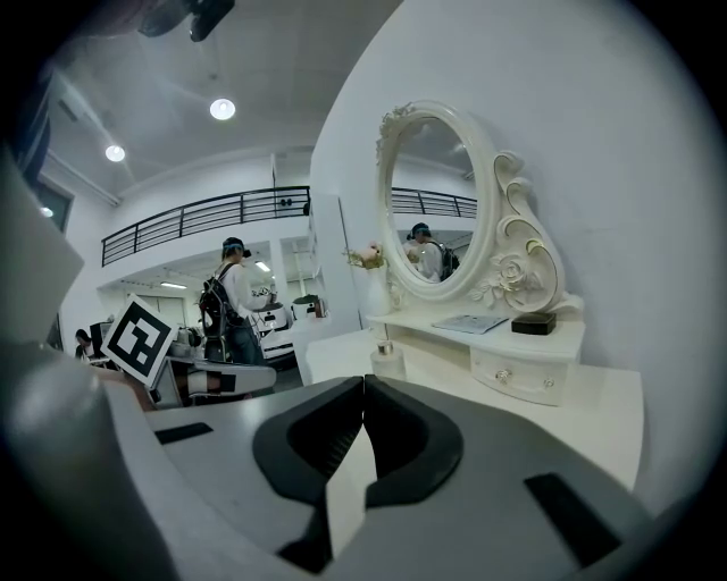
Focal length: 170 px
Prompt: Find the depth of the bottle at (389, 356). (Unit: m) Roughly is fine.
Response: 0.31

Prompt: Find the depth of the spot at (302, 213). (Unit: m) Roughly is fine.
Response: 3.44

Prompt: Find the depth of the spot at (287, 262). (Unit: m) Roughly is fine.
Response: 3.55

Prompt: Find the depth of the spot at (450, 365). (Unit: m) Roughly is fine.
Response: 0.35

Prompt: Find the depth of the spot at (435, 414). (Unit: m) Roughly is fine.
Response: 0.06

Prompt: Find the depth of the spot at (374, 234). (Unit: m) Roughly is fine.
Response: 0.95

